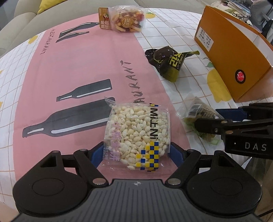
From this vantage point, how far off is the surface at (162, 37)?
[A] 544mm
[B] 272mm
[B]
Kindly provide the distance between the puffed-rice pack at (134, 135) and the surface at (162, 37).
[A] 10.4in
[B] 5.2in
[A]
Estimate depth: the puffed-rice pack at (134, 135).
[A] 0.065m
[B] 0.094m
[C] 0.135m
[C]
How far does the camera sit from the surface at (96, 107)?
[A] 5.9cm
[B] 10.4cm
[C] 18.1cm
[C]
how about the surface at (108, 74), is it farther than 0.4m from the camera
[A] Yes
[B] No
[B]
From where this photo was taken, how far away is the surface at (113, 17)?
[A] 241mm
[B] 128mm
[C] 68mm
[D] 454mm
[A]
